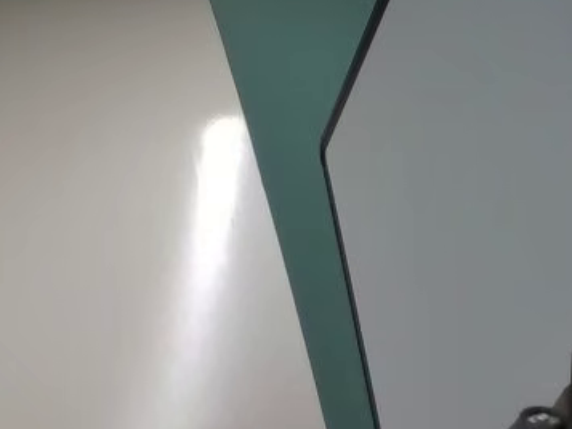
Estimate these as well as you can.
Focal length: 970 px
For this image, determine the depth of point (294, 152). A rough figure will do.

174 centimetres

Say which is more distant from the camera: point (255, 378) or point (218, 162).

point (218, 162)

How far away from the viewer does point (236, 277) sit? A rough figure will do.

142 centimetres

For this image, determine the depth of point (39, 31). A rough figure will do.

163 centimetres

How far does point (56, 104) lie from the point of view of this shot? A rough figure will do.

154 centimetres

